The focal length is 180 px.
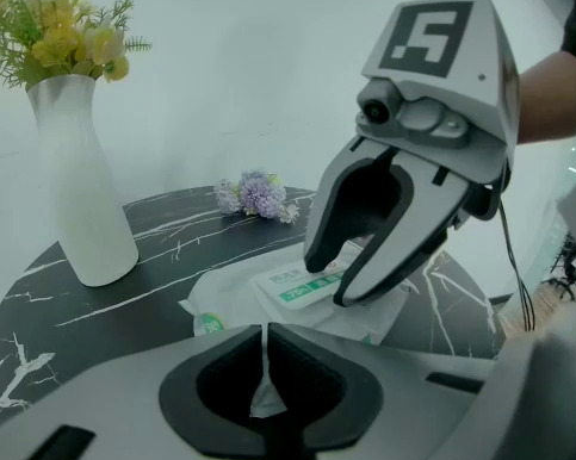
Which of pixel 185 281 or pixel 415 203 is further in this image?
pixel 185 281

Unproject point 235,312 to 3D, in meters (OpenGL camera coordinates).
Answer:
(-0.037, -0.059, -0.117)

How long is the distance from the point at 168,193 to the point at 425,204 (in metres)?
0.585

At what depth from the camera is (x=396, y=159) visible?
10.3cm

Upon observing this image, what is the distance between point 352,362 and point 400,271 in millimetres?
52

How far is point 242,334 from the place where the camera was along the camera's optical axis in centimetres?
8.9

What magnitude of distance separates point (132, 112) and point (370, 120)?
644mm

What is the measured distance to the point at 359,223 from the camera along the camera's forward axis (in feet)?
0.515

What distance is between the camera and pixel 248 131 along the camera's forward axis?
526mm

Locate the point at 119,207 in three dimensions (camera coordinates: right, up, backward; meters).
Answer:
(-0.209, 0.031, -0.169)

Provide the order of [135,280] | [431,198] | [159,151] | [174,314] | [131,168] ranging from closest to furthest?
[431,198]
[174,314]
[135,280]
[131,168]
[159,151]

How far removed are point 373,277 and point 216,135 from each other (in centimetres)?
61.7

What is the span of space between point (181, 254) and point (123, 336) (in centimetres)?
13.6

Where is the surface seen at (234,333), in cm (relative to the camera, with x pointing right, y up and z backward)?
(-2.9, -5.8, -8.9)

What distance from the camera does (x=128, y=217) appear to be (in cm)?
31.2

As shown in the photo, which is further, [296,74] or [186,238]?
[296,74]

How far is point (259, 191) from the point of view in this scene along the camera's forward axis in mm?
343

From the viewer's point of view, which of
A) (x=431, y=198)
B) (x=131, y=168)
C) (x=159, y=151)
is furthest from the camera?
(x=159, y=151)

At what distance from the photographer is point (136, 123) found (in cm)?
39.6

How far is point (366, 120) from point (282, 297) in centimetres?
13.8

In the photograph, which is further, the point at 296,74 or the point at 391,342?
the point at 296,74

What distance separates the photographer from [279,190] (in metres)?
0.350

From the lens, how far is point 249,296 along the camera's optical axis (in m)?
0.126
